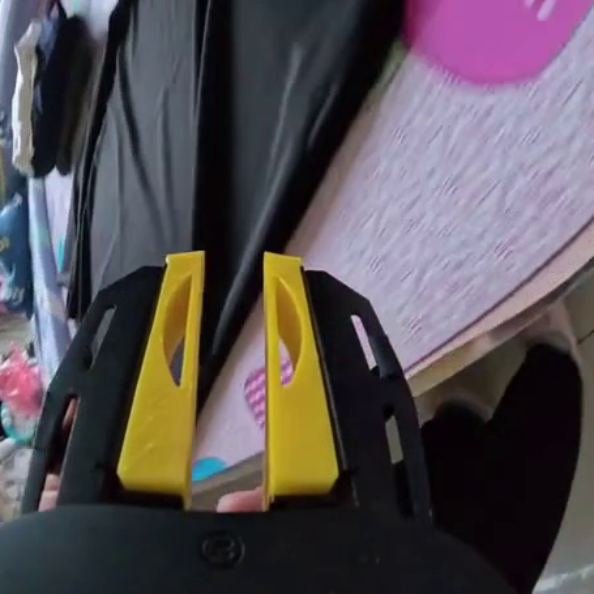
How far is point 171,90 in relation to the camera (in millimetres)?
334

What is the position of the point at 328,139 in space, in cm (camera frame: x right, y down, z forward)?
(2.2, -9.5, 21.2)

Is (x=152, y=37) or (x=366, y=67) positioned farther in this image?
(x=152, y=37)

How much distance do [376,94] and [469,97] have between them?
54mm

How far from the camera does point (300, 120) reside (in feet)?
0.714

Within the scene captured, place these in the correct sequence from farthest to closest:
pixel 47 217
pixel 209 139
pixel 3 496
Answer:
pixel 3 496, pixel 47 217, pixel 209 139

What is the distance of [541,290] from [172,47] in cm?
39.6

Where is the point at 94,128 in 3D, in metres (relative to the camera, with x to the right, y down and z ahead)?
(-0.346, -0.295, 0.532)

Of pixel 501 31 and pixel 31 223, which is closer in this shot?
pixel 501 31

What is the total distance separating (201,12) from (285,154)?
0.198 metres

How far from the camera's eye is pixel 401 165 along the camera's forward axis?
0.182 m

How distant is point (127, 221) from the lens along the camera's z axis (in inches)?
18.05

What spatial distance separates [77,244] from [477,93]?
2.562 ft

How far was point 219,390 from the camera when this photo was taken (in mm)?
346

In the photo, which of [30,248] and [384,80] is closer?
[384,80]

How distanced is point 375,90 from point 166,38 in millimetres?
296

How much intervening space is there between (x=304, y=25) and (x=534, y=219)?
0.180 m

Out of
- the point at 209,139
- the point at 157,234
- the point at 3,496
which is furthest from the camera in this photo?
the point at 3,496

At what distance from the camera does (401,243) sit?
0.621 ft

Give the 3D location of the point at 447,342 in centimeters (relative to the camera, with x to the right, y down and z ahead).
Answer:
(7.5, 2.3, 17.8)

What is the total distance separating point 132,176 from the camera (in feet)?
1.413

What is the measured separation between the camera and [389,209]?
0.192m

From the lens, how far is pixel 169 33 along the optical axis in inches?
12.77
